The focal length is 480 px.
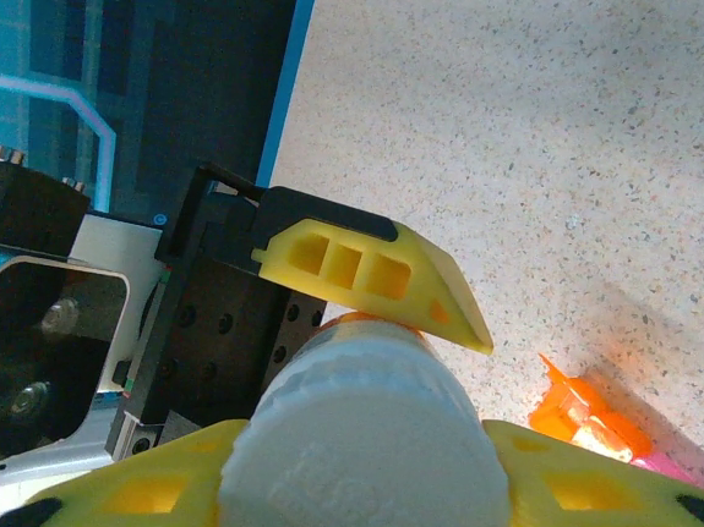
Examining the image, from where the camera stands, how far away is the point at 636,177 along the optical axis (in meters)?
0.27

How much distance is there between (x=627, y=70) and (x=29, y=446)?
32.2cm

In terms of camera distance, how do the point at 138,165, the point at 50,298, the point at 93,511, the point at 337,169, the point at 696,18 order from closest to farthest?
the point at 93,511, the point at 50,298, the point at 696,18, the point at 337,169, the point at 138,165

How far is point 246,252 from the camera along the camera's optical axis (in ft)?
0.44

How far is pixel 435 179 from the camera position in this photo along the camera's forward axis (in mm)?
404

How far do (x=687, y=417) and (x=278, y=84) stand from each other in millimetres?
640

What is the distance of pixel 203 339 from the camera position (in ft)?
0.49

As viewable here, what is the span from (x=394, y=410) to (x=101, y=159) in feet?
2.27

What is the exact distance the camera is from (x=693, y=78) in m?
0.24

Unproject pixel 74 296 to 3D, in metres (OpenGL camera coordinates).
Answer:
(-0.060, -0.007, -0.103)

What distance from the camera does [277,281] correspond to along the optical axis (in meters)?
0.13

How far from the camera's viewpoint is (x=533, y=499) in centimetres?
6.2

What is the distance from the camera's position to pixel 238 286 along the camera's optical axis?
15.4cm

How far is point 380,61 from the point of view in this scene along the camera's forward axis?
47.8 cm

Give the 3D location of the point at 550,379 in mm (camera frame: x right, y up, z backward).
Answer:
(128, -75, -306)

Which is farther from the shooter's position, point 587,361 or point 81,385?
point 587,361

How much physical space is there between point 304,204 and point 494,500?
3.54 inches

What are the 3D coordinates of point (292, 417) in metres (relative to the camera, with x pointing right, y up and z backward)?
(-0.008, -0.021, -0.064)

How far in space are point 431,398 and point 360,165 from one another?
0.45 meters

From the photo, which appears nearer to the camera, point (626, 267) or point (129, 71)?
point (626, 267)

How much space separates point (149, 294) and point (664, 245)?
25.3 centimetres

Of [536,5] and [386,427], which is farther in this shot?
[536,5]

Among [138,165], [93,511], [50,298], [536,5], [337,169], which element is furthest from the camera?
[138,165]
